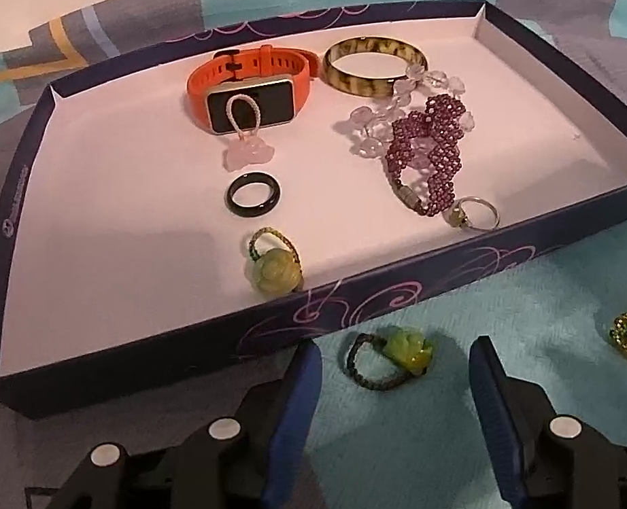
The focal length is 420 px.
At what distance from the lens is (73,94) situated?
21.0 centimetres

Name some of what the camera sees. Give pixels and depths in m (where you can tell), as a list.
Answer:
- mottled bangle (375, 67)
- orange watch (249, 91): 0.180 m
- green flower ring (395, 359)
- dark blue tray (18, 186)
- pink charm (249, 155): 0.177 m
- silver ring (473, 213)

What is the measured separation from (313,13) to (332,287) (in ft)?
0.629

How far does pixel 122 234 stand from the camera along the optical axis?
0.163 metres

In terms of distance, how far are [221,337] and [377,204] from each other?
0.280ft

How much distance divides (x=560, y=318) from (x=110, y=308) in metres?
0.165

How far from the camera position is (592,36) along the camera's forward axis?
0.266 metres

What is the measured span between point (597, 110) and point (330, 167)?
15.1cm

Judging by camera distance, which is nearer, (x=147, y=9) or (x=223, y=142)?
(x=223, y=142)

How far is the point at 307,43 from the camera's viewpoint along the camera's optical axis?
0.757 ft

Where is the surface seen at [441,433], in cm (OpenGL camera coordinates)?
(3.6, -5.4, -11.3)

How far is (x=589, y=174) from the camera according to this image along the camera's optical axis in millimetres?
172

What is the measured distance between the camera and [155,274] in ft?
0.496

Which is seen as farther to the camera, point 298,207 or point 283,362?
point 298,207

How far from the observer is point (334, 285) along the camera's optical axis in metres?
0.110

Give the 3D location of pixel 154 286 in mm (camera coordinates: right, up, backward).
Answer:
(-60, -12, -148)

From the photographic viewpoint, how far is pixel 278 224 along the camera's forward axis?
0.532 ft

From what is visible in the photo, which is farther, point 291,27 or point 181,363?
point 291,27
